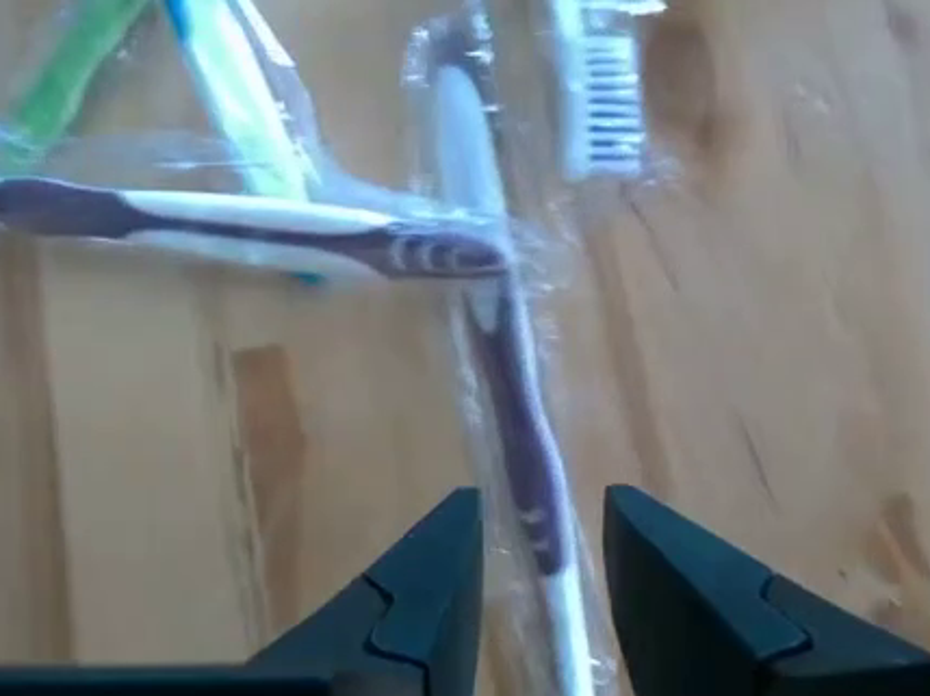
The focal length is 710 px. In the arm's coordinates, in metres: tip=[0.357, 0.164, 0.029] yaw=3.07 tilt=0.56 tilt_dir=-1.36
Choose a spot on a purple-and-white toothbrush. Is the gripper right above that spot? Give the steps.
Purple-and-white toothbrush: at (506, 326)
Spot straight below the gripper: (566, 510)
Offset right in the picture ≈ -0.012 m
Offset up in the picture ≈ 0.036 m
Picture right, in the arm's axes = (cos(yaw), sin(yaw)) = (cos(3.07), sin(3.07)) = (-0.997, 0.072)
Picture up, in the arm's axes = (-sin(yaw), cos(yaw)) = (-0.072, -0.997)
Move = offset right × picture right + offset up × picture up = -0.012 × (-0.997, 0.072) + 0.036 × (-0.072, -0.997) = (0.009, -0.037) m
New position = tip + move = (0.357, 0.164) + (0.009, -0.037) = (0.366, 0.127) m
Length of the move = √(0.009² + (-0.037)²) = 0.038 m
Lined up (within 0.02 m)? 0.038 ≥ 0.02, so no
